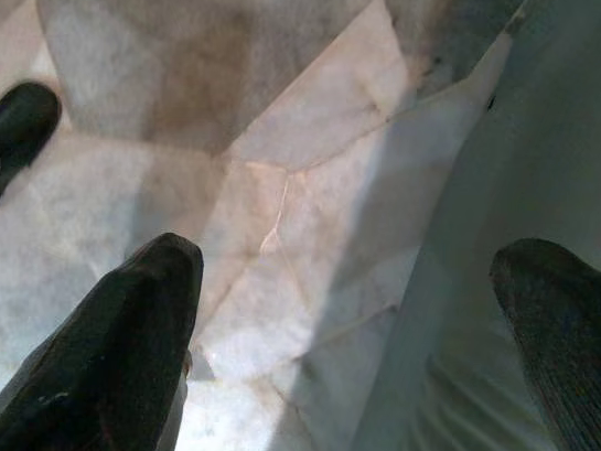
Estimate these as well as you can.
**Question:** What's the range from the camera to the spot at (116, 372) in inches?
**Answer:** Estimated at 2.4 in.

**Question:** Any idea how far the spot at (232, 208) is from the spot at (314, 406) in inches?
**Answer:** Around 12.9 in.

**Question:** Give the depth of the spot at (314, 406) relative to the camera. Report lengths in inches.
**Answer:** Maybe 27.3 in.

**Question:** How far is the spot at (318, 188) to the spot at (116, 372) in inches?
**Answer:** I get 24.1 in.

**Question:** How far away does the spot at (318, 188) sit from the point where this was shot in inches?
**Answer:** 26.3 in.

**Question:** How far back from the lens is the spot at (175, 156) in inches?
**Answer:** Roughly 24.8 in from the viewpoint.

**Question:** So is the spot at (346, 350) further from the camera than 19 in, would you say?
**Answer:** yes

